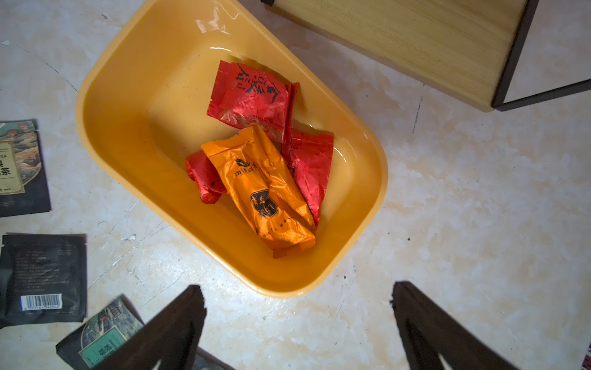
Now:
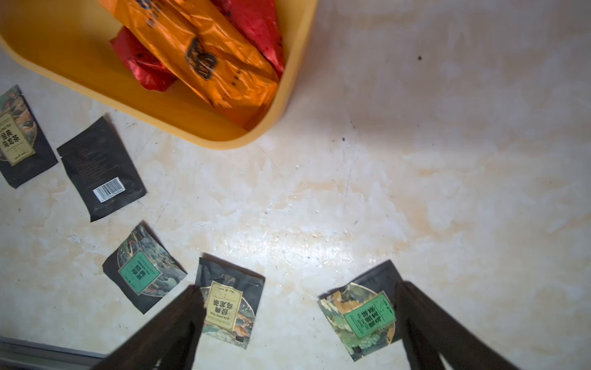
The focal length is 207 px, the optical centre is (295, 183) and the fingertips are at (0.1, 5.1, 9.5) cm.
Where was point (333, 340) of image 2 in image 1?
out of view
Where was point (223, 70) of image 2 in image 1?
[278, 216]
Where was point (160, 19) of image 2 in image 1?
[247, 174]
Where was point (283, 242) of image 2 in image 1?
[271, 347]
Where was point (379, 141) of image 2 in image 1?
[369, 286]
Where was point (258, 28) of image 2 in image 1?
[312, 190]
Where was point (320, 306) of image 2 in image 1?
out of view
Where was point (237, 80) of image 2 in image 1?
[285, 222]
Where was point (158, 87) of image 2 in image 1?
[213, 202]
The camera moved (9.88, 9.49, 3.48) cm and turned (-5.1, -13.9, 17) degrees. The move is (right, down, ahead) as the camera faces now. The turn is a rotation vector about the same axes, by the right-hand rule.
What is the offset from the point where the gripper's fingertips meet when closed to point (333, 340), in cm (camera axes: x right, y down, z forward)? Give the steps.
In image 1: out of view, so can't triangulate
Depth ≈ 23.2 cm
Right of the camera ≈ 4.2 cm
Down from the camera ≈ 16.4 cm
From the fingertips = (right, down, depth) − fingertips = (4.2, 16.4, 23.2) − (0.1, 5.1, 9.5) = (4.1, 11.3, 13.7) cm
Between the fingers? no
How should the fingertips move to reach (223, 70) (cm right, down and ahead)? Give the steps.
In image 1: (278, 216)
Lens distortion: small, but non-square pixels can throw off triangulation
Depth ≈ 16.9 cm
Right of the camera ≈ -6.0 cm
Down from the camera ≈ -8.6 cm
From the fingertips = (right, down, depth) − fingertips = (-6.0, -8.6, 16.9) − (0.1, 5.1, 9.5) = (-6.1, -13.7, 7.4) cm
Between the fingers? no
